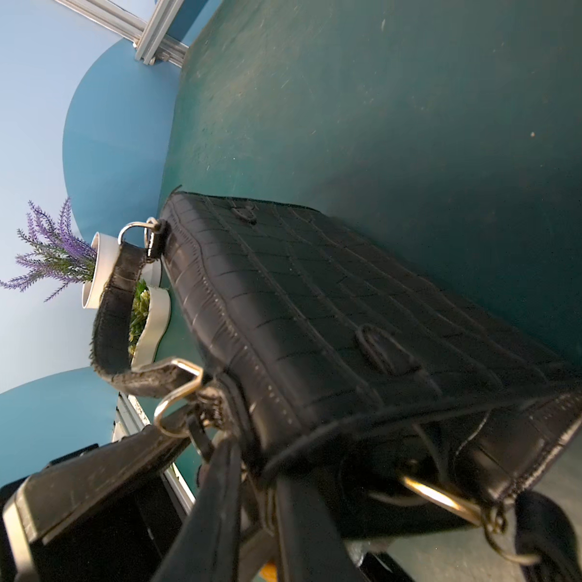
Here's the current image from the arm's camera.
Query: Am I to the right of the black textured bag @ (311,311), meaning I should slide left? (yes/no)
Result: No.
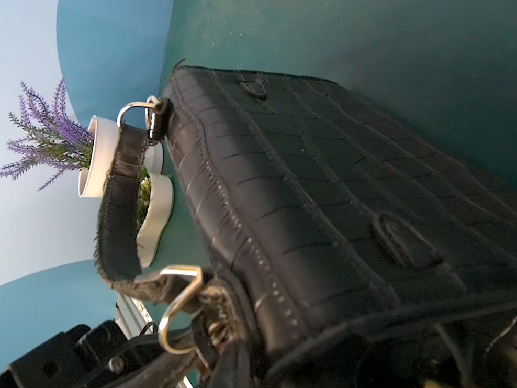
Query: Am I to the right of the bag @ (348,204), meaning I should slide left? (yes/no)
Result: No.
